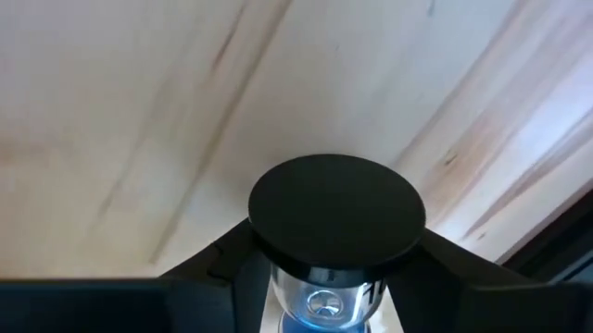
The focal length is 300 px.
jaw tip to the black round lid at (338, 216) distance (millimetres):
29
